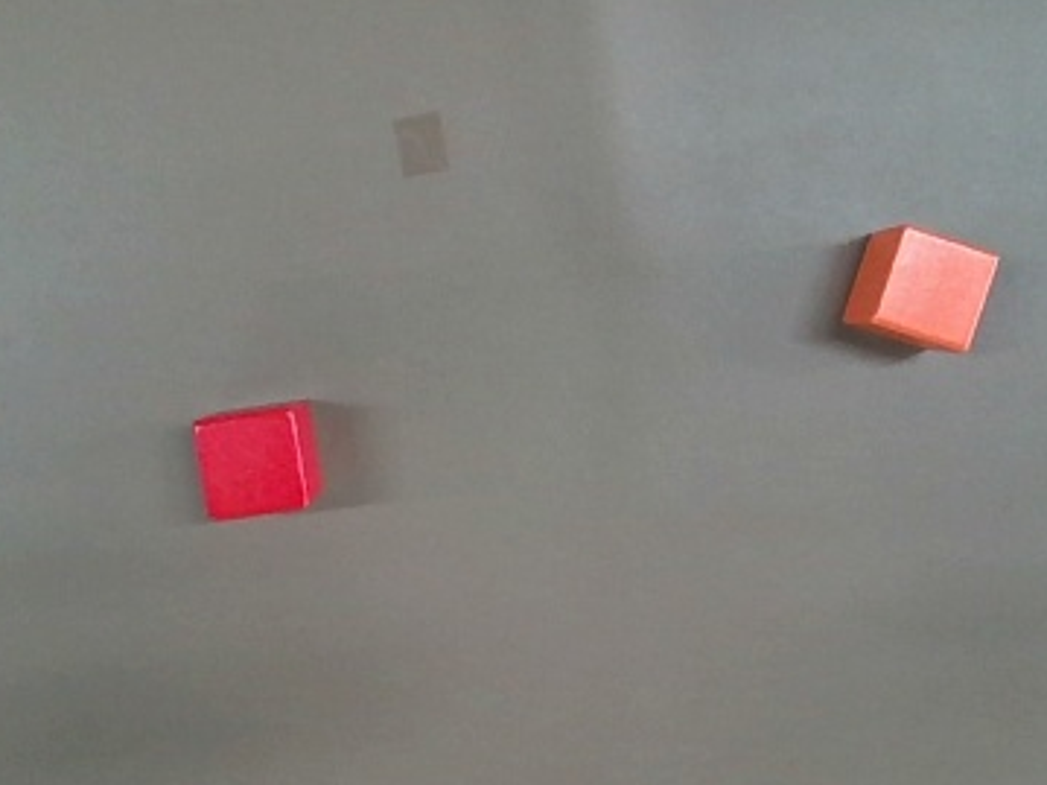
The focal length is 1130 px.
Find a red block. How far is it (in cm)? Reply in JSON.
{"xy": [261, 465], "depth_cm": 54.1}
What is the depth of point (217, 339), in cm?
58.5
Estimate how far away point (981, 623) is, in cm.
60.2
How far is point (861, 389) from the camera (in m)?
0.591
